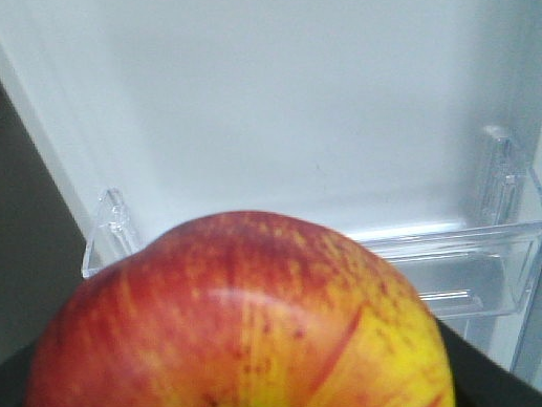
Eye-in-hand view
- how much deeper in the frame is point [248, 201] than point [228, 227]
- 30 centimeters
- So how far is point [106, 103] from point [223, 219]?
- 27 centimeters
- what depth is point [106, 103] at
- 33 centimeters
